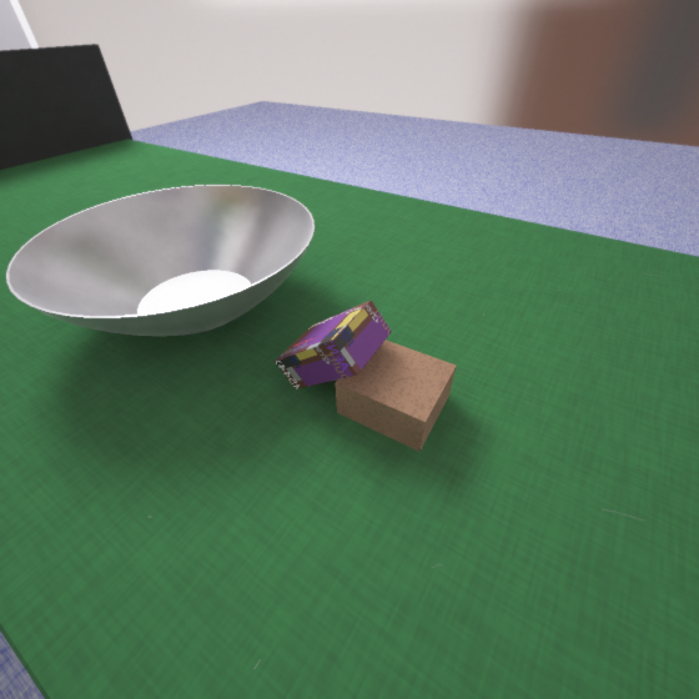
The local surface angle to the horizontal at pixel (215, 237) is 42°.
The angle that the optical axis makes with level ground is 42°.
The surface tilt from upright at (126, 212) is 33°.
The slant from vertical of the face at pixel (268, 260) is 50°.
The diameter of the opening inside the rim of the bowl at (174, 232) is 10 inches.
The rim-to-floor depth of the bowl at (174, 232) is 3 inches.
